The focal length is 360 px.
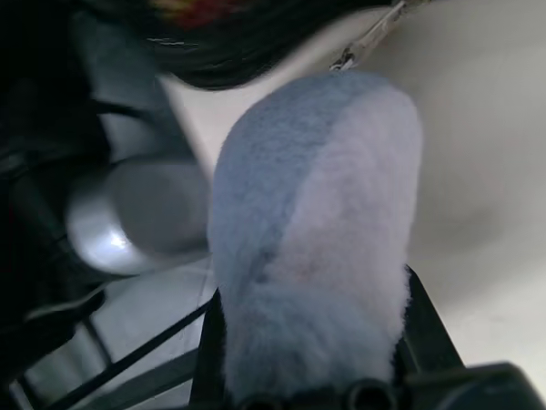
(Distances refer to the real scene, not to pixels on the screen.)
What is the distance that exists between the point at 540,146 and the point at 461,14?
0.191ft

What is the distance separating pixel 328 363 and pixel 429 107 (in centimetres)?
10.5

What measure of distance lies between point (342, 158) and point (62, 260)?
0.778 feet

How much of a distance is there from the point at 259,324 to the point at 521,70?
138mm

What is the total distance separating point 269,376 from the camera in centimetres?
6.9

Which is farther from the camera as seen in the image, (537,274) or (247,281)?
(537,274)

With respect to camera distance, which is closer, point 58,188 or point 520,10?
point 520,10

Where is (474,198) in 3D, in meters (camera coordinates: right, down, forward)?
(0.077, -0.003, 0.138)

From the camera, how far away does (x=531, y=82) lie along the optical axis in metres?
0.137

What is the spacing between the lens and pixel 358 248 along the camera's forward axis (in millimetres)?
78

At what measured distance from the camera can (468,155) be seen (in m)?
0.137

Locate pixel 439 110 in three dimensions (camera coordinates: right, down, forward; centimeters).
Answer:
(6.3, -3.6, 13.6)

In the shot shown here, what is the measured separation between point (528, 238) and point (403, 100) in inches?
3.53

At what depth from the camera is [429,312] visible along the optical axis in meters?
0.082

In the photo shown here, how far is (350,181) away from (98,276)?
0.741 feet

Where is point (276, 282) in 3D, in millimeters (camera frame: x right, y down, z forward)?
(1, 16, 75)

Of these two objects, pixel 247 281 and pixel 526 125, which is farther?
pixel 526 125

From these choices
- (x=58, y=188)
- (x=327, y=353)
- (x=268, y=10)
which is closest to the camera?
(x=327, y=353)

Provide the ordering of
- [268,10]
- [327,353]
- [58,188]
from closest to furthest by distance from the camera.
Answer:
1. [327,353]
2. [268,10]
3. [58,188]

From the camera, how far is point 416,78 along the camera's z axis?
134mm

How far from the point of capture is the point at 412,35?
0.436ft

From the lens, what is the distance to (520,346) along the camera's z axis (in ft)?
0.465

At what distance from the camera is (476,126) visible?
13.7cm
